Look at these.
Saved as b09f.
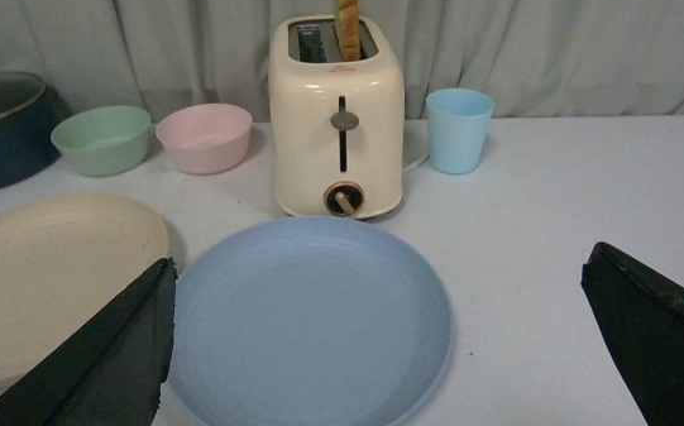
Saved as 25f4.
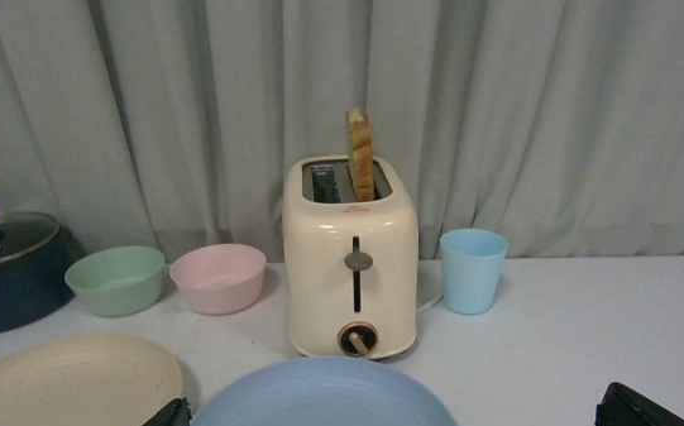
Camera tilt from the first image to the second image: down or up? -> up
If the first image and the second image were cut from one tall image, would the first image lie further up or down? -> down
